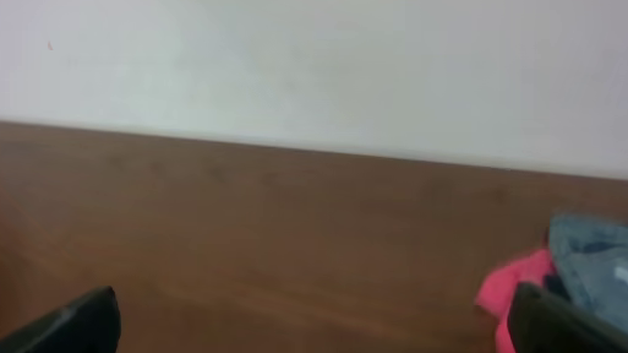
Estimate depth: the spot at (103,330).
A) 0.089 m
B) 0.147 m

A

What's the camera depth reading for the spot at (47,185)?
A) 0.319 m
B) 0.606 m
C) 1.153 m
D) 0.167 m

B

What's the camera's distance to the spot at (247,108)?
A) 0.682 m
B) 1.462 m

A

Find the distance between the spot at (47,185) and the spot at (67,213).
A) 0.106 m
B) 0.180 m
C) 0.306 m

A

Of the spot at (322,112) and the spot at (67,213), which lies nearer to the camera?
A) the spot at (322,112)
B) the spot at (67,213)

B

